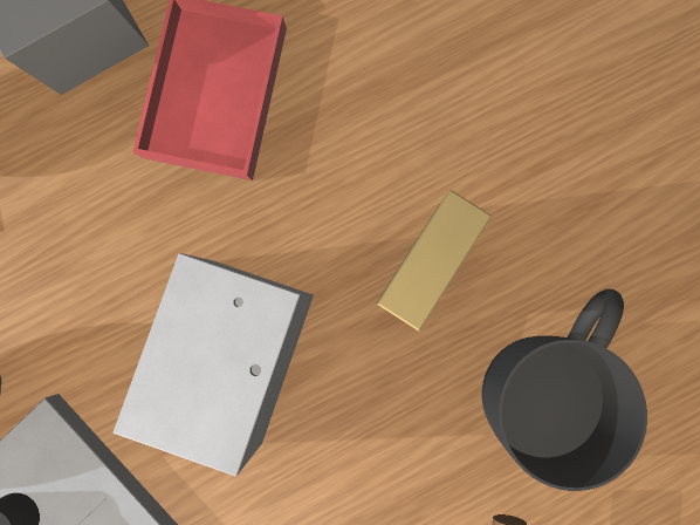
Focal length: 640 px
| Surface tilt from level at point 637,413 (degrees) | 90 |
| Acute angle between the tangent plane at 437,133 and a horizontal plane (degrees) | 0 |
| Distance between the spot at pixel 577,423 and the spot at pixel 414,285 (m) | 0.15 |
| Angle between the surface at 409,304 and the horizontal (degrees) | 0 |
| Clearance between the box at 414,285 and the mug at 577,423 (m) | 0.05 |
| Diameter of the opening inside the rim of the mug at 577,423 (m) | 0.07 |
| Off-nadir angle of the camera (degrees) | 4 |
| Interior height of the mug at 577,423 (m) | 0.05 |
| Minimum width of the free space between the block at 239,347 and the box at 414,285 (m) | 0.04 |
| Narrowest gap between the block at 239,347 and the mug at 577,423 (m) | 0.11 |
